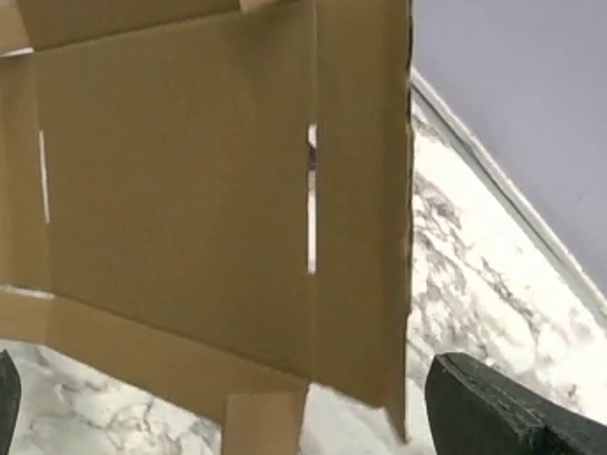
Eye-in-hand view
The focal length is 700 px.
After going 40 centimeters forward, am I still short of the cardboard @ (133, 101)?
no

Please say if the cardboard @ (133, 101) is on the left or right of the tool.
left

